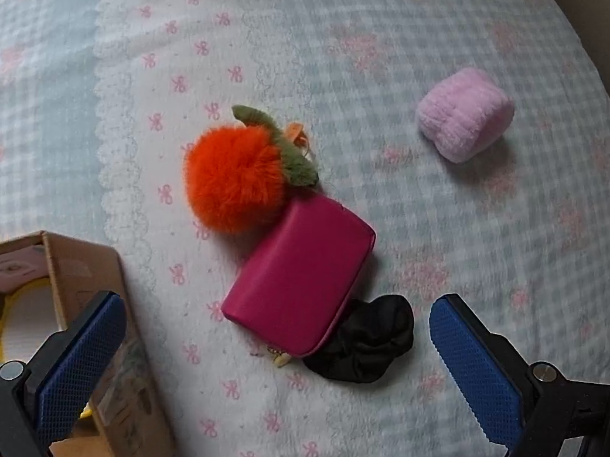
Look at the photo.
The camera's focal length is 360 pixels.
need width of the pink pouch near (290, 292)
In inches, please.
2.6 in.

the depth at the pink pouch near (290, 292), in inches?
8.4 in.

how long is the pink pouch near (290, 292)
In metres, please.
0.098 m.

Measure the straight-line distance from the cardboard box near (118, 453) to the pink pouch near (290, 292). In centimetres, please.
14.1 cm.

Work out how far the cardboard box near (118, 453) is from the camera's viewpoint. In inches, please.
5.5 in.

